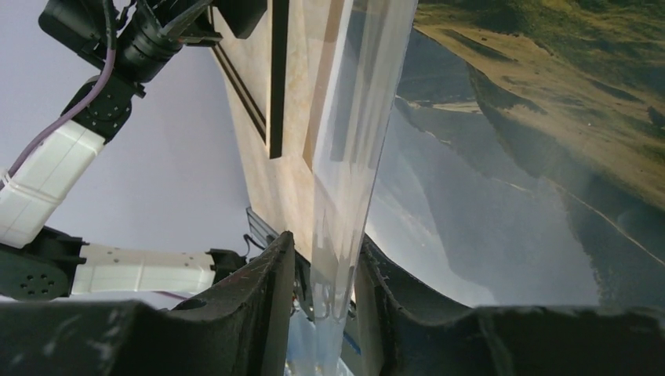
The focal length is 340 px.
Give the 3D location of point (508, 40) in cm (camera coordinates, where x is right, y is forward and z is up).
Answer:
(8.5, 16.3, 7.3)

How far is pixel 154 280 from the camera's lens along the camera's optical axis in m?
0.52

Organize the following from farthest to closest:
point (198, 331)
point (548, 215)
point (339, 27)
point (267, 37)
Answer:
point (267, 37), point (339, 27), point (548, 215), point (198, 331)

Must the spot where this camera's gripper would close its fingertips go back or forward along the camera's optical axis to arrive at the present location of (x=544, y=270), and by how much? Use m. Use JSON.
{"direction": "forward", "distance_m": 0.025}

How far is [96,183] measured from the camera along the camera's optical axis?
0.77m

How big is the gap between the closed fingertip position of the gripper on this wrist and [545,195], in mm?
111

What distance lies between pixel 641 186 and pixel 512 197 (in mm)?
57

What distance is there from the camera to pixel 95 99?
0.40 metres

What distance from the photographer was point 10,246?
411mm

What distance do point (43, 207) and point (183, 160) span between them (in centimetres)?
43.9

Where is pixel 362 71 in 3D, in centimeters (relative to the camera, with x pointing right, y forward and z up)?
(2.4, 27.3, 9.6)

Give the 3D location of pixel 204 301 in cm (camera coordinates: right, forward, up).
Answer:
(-2.8, 7.3, -2.4)

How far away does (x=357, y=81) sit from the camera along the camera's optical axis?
0.28m

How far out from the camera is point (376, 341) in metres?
0.08

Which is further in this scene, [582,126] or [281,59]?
[281,59]

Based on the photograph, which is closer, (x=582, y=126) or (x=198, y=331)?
(x=198, y=331)

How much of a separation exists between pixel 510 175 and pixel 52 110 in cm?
88.6

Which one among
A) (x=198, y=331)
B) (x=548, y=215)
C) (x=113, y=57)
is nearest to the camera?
(x=198, y=331)

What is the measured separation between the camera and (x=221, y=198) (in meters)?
0.90

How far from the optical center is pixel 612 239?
143 mm

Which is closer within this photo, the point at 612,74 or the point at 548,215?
the point at 612,74

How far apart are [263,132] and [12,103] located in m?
0.54

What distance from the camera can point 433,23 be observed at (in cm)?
20.2

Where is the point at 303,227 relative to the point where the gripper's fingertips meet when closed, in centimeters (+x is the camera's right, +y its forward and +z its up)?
(-4.1, 37.6, -3.7)

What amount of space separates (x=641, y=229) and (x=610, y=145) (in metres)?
0.04

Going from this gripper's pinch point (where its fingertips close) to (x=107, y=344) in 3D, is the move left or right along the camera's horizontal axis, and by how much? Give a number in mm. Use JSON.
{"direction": "left", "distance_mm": 17}

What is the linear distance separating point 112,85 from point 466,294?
1.454 ft
